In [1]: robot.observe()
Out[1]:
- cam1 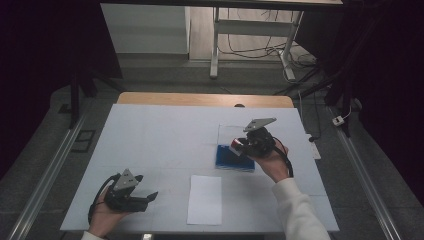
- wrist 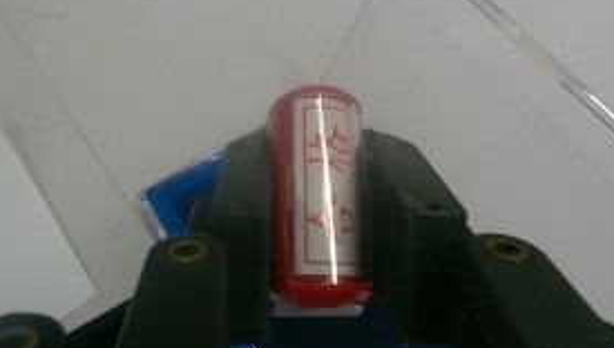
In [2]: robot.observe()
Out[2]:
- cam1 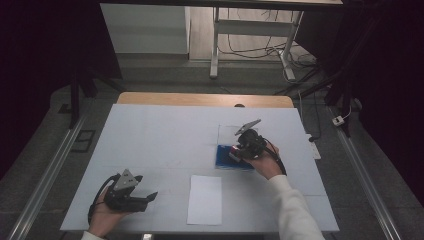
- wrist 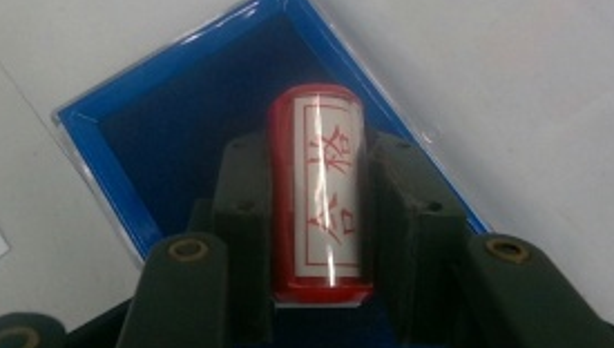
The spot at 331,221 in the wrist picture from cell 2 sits 3.4in from the camera.
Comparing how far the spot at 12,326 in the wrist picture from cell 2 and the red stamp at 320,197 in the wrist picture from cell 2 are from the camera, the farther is the red stamp at 320,197 in the wrist picture from cell 2.
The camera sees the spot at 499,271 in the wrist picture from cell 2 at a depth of 2.7in.
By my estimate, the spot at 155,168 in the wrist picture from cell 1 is 8.5in from the camera.
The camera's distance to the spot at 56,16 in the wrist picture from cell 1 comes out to 9.7in.
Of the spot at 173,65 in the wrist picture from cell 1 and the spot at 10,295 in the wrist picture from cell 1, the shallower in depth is the spot at 10,295 in the wrist picture from cell 1.
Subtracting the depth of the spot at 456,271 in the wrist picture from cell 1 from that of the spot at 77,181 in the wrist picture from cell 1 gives 5.4in.
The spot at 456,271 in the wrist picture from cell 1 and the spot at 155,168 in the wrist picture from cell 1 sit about 6.7in from each other.
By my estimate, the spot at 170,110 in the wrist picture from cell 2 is 5.4in from the camera.
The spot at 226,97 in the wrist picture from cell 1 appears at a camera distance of 9.2in.
